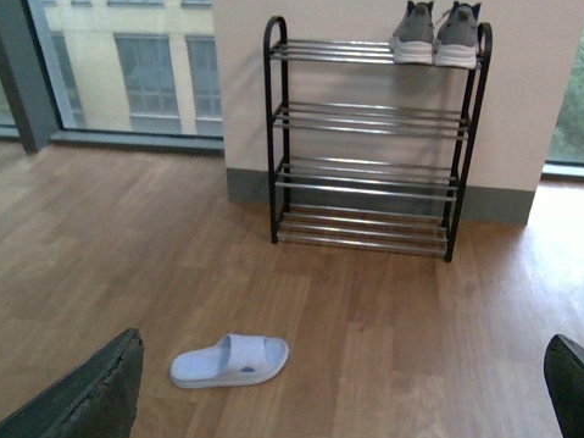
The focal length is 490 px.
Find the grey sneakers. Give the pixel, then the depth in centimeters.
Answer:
[415,35], 104.5 centimeters

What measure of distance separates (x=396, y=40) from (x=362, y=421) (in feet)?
2.60

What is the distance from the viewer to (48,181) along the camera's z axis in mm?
1639

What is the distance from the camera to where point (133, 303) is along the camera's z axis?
3.508ft

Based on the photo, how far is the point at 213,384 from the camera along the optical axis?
2.842ft

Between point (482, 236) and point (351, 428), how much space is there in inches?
29.15

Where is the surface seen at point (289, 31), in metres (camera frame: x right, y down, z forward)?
(-0.005, -0.473, 1.240)

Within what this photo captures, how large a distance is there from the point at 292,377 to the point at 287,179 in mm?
683

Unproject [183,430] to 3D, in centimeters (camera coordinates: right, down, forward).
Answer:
(-17.8, 34.7, 78.7)

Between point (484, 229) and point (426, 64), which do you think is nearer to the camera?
point (426, 64)

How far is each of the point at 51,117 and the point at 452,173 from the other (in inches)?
63.11

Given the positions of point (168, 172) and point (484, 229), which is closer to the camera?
point (484, 229)

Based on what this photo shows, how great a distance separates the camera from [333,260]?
120.7 cm

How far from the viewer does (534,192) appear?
1334mm

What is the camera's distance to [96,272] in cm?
117.6

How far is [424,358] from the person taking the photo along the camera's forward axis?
0.92 m

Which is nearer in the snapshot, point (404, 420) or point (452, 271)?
point (404, 420)

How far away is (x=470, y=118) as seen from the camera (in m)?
1.20
